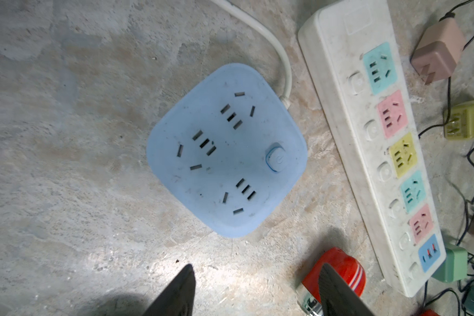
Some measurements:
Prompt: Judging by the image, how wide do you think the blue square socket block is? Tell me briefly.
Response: About 9.7 cm across.

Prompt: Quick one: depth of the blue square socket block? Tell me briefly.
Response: I'd say 12.5 cm.

